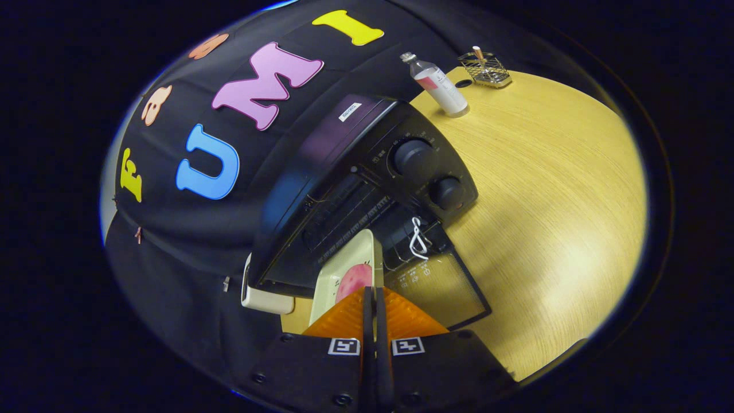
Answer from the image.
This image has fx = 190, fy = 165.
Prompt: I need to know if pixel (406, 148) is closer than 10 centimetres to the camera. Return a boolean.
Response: false

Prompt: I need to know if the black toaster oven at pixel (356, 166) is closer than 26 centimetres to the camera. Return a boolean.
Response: true

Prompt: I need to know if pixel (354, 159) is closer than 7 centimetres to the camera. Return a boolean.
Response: false

